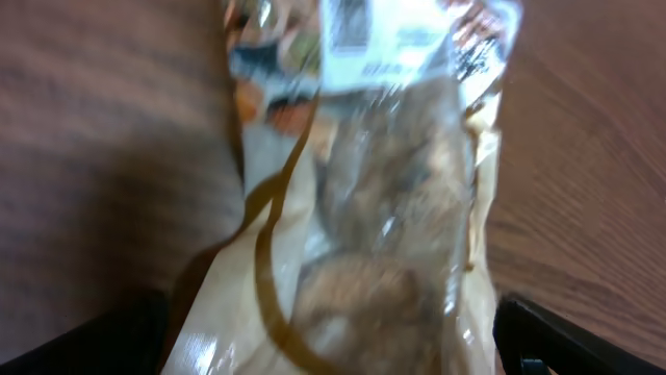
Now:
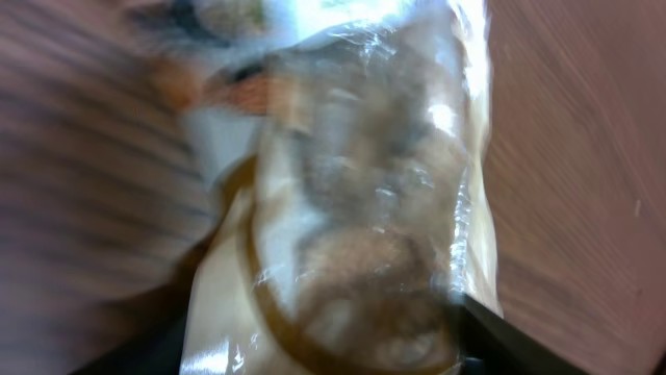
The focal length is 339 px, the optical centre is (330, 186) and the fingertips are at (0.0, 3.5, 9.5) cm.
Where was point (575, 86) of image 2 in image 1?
[582, 103]
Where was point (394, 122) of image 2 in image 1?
[405, 161]
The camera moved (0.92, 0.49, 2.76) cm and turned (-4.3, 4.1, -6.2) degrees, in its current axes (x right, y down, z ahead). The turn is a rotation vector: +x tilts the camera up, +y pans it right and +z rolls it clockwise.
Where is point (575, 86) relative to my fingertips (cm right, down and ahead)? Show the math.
In image 1: (582, 103)
Lens distortion: small
Without the rotation = (582, 103) rotated by (4.3, -4.1, 6.2) degrees = (559, 106)
Parallax in y = 106 − 86 = 20 px
Pixels from centre = 106 − 186 = -80 px
Depth = (focal length × move down − pixels from centre × move ahead) ÷ parallax = (339 × 0.49 − (-80) × 2.76) ÷ 20 = (166.11 − (-220.8)) ÷ 20 = 386.91 ÷ 20 = 19.3 cm
Right of the camera ≈ 14.2 cm
Down from the camera ≈ -5.7 cm
From the fingertips = (right, down, depth) − fingertips = (14.2, -5.7, 19.3) − (0.0, 3.5, 9.5) = (14.2, -9.2, 9.8) cm
Is that point where the fingertips would close? no
